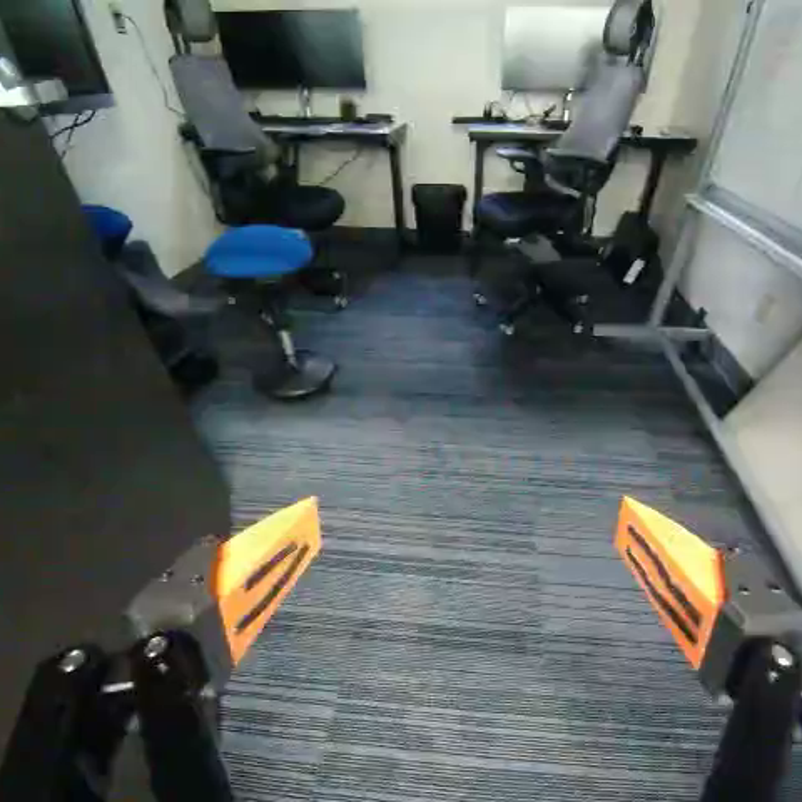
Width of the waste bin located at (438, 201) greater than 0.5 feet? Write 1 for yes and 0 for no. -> 1
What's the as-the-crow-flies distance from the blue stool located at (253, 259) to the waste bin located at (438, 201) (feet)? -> around 5.7 feet
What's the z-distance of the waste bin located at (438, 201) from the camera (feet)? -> around 8.6 feet
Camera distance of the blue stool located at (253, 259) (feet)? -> around 4.0 feet
